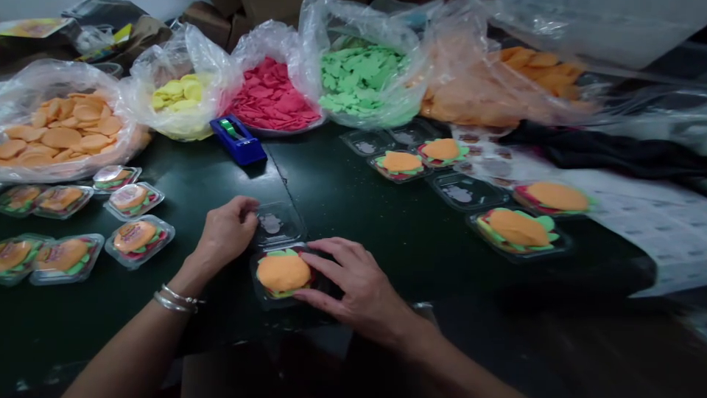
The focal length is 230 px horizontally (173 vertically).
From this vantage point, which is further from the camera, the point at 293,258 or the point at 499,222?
the point at 499,222

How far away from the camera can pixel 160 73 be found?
0.45m

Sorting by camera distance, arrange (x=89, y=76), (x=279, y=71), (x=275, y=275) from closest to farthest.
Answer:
(x=275, y=275) → (x=89, y=76) → (x=279, y=71)

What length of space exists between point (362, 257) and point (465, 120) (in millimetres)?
480

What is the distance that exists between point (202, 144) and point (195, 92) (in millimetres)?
199

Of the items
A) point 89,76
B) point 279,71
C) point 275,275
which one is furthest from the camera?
point 279,71

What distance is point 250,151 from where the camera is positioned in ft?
1.31

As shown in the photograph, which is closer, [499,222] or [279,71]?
[499,222]

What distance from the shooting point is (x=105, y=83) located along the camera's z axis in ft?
1.06

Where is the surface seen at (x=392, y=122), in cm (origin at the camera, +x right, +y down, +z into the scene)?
(7.8, -21.2, 52.6)

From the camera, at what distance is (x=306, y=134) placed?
21.25 inches

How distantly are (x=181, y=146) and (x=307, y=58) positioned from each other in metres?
0.40

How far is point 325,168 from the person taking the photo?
0.45 m

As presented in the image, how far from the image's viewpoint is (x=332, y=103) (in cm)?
49.4

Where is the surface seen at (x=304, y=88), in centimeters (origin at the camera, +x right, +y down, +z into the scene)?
(-9.5, -32.4, 48.3)

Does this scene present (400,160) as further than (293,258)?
Yes

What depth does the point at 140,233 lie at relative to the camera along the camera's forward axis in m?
0.25

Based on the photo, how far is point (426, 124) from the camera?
0.56 meters

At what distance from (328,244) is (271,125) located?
0.36 meters

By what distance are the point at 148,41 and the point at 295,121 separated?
0.84 meters

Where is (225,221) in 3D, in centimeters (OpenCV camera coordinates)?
(-15.0, 4.0, 25.6)

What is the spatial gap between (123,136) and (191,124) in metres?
0.15

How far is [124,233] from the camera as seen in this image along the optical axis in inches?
9.78
